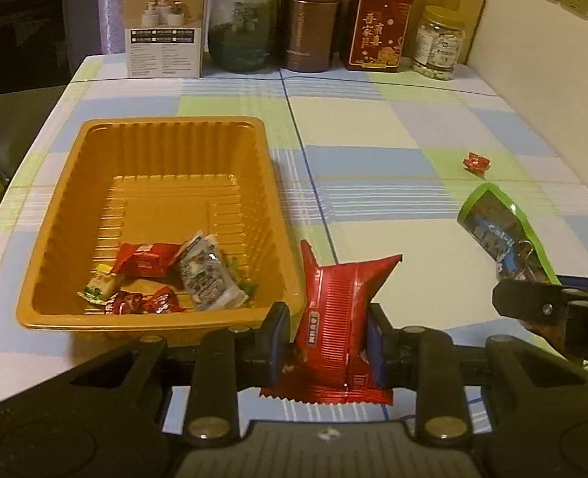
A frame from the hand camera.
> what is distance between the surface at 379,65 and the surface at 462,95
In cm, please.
17.6 centimeters
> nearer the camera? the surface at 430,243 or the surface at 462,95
the surface at 430,243
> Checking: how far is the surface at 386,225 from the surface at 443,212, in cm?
8.2 centimeters
